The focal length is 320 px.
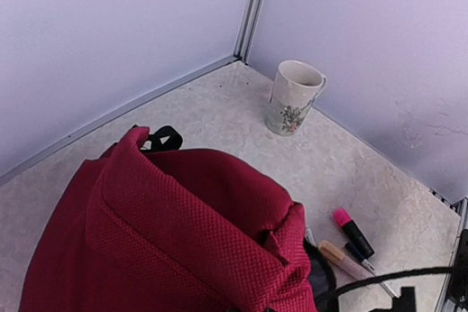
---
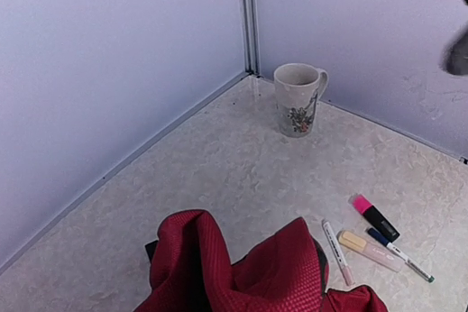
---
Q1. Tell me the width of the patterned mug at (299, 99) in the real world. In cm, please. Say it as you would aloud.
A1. nine centimetres

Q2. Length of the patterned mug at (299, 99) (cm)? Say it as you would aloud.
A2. sixteen centimetres

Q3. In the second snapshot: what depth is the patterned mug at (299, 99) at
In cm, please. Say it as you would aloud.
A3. sixty-one centimetres

